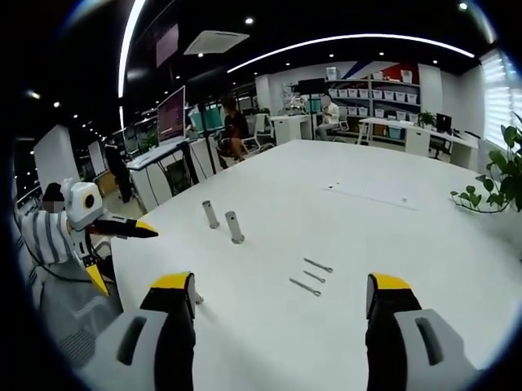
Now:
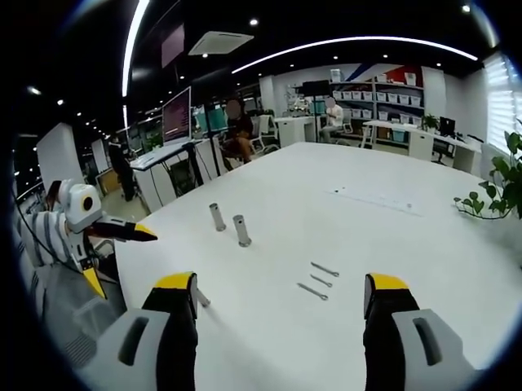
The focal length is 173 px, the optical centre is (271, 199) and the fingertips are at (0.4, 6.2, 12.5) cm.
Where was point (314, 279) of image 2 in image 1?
[307, 275]
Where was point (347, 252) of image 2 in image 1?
[340, 248]
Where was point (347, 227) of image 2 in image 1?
[342, 223]
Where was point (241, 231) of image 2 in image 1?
[234, 228]
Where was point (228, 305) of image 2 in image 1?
[223, 302]
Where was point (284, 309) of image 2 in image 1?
[277, 305]
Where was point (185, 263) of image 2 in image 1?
[182, 261]
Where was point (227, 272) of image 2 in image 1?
[221, 269]
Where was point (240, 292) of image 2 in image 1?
[233, 288]
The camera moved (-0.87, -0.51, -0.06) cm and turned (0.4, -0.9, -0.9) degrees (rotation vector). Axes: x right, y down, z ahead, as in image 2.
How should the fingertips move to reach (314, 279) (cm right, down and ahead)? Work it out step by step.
Match in image 1: (307, 275)
Lens distortion: small
With the camera's turn undone = (307, 275) rotated by (-0.4, 0.9, 0.9) degrees = (309, 277)
Disparity in x = 309 - 314 = -5 px, too small to triangulate
Estimated depth ≈ 24.8 cm
Right of the camera ≈ 6.8 cm
Down from the camera ≈ 12.6 cm
From the fingertips = (right, down, depth) - fingertips = (6.8, 12.6, 24.8) - (0.4, 6.2, 12.5) = (6.4, 6.4, 12.3) cm
Between the fingers? no
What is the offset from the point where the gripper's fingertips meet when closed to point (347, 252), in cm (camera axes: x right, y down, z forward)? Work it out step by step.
Match in image 1: (340, 248)
Lens distortion: small
With the camera's turn undone = (340, 248) rotated by (-0.4, 0.9, 0.9) degrees = (343, 251)
Disparity in x = 343 - 347 = -4 px, too small to triangulate
Estimated depth ≈ 28.2 cm
Right of the camera ≈ 13.6 cm
Down from the camera ≈ 9.7 cm
From the fingertips = (right, down, depth) - fingertips = (13.6, 9.7, 28.2) - (0.4, 6.2, 12.5) = (13.2, 3.5, 15.7) cm
Between the fingers? no
